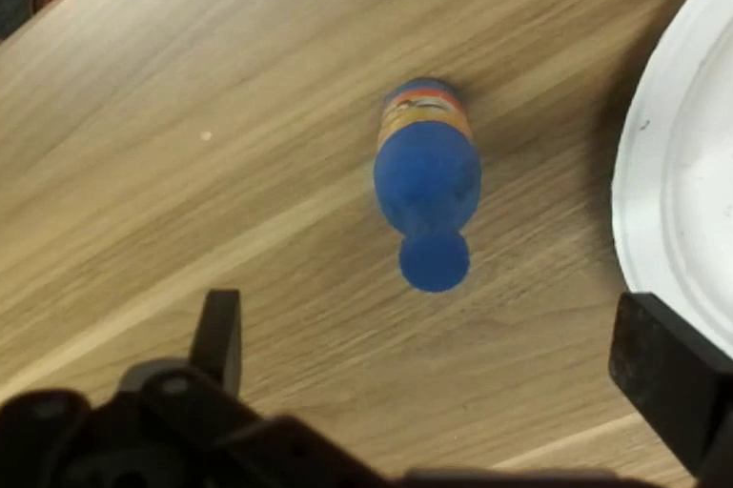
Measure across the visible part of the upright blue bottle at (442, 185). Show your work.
Actual size ≈ 3.1 cm
Edge pixels: (374, 185), (481, 185)
Size in pixels = 481 - 374 = 107 px
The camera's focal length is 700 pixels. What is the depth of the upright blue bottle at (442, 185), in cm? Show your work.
Distance from the camera = focal length · actual size / size in pixels = 700 · 3.1 / 107 = 20.3 cm
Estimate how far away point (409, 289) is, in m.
0.302
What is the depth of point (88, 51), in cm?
27.5
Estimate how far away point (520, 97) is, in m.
0.258
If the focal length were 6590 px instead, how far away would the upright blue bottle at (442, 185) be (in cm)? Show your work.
Distance from the camera = focal length · actual size / size in pixels = 6590 · 3.1 / 107 = 190.9 cm
